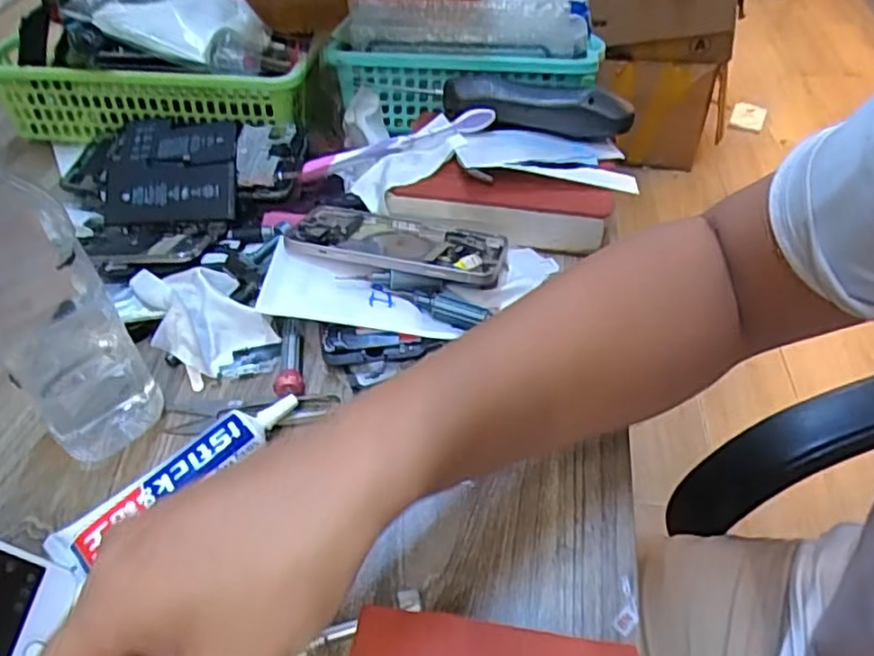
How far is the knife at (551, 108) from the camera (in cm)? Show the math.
Opposite edges: (442, 98), (634, 119)
Physical size across the line of sight ≈ 14.7 cm
Size in the image = sqrt((634 - 442)^2 + (119 - 98)^2) = 193 px
Focal length ≈ 680 px
Distance from the camera = focal length * physical size / size in the image = 680 * 14.7 / 193 = 51.8 cm
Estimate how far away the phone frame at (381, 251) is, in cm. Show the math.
Opposite edges: (291, 226), (505, 264)
Physical size across the line of sight ≈ 15.1 cm
Size in the image = sqrt((505 - 291)^2 + (264 - 226)^2) = 217 px
Distance from the camera = focal length * physical size / size in the image = 680 * 15.1 / 217 = 47.3 cm
